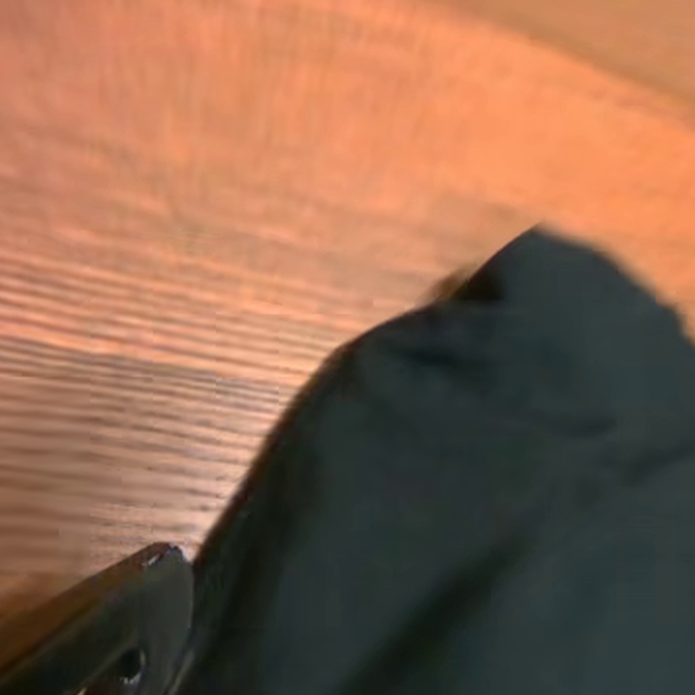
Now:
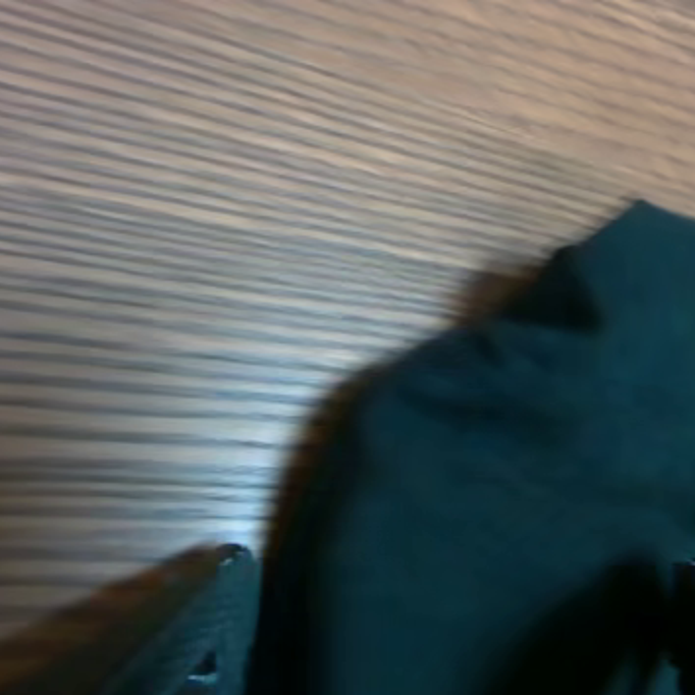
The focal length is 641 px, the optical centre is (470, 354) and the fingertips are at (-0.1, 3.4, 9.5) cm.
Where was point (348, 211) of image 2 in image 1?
[361, 239]
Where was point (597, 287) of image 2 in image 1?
[508, 278]
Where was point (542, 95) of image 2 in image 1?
[502, 167]
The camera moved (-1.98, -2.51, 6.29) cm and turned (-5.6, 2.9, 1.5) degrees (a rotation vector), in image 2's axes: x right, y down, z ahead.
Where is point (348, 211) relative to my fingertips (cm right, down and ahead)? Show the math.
Match in image 1: (361, 239)
Lens distortion: small
With the camera's turn undone = (361, 239) rotated by (5.6, -2.9, -1.5) degrees = (320, 175)
Disparity in y = 175 - 211 = -36 px
Pixels from centre = 175 - 354 = -179 px
Depth = (focal length * move down - pixels from centre * move ahead) / disparity = (641 * (-2.51) - (-179) * 6.29) / (-36) = (-1608.91 - (-1125.91)) / (-36) = -483 / (-36) = 13.4 cm
Right of the camera = (x - centre x) * depth / focal length = (348 - 470) * 13.4 / 641 = -2.6 cm
Down from the camera = (y - centre y) * depth / focal length = (211 - 354) * 13.4 / 641 = -3.0 cm
Offset = (right, down, depth) - fingertips = (-2.6, -3.0, 13.4) - (-0.1, 3.4, 9.5) = (-2.5, -6.4, 3.9) cm
Would closing now pinch that exact spot? no
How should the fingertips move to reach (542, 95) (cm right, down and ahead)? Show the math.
Match in image 1: (502, 167)
Lens distortion: small
With the camera's turn undone = (502, 167) rotated by (5.6, -2.9, -1.5) degrees = (464, 97)
Disparity in x = 464 - 542 = -78 px
Pixels from centre = 464 - 470 = -6 px
Depth = (focal length * move right - pixels from centre * move ahead) / disparity = (641 * (-1.98) - (-6) * 6.29) / (-78) = (-1269.18 - (-37.74)) / (-78) = -1231.44 / (-78) = 15.8 cm
Right of the camera = (x - centre x) * depth / focal length = (542 - 470) * 15.8 / 641 = 1.8 cm
Down from the camera = (y - centre y) * depth / focal length = (95 - 354) * 15.8 / 641 = -6.4 cm
Offset = (right, down, depth) - fingertips = (1.8, -6.4, 15.8) - (-0.1, 3.4, 9.5) = (1.9, -9.8, 6.3) cm
Would closing now pinch that exact spot? no
